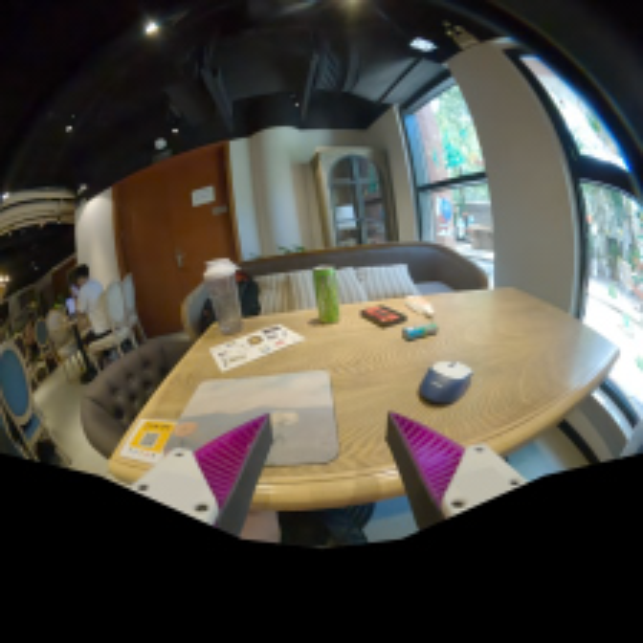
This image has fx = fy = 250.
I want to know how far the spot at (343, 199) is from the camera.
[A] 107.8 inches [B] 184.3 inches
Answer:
[A]
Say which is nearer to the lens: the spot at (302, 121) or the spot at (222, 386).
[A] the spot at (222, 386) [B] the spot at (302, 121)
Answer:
[A]
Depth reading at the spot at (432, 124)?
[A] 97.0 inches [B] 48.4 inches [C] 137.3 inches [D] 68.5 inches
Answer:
[D]
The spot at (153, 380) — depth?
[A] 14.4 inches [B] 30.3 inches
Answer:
[B]
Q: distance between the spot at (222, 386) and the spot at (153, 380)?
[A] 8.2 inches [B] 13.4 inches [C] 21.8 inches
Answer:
[C]
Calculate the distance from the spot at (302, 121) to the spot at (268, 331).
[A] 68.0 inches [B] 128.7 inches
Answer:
[B]
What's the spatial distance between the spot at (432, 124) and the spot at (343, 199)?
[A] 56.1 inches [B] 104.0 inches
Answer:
[A]
